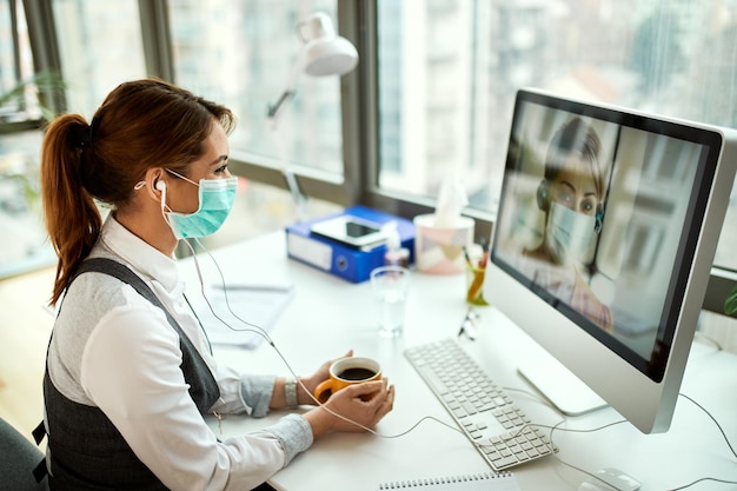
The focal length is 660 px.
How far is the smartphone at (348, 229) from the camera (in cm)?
185.1
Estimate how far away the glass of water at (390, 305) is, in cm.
153.4
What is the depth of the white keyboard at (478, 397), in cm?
117.0
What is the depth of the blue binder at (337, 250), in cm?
180.3
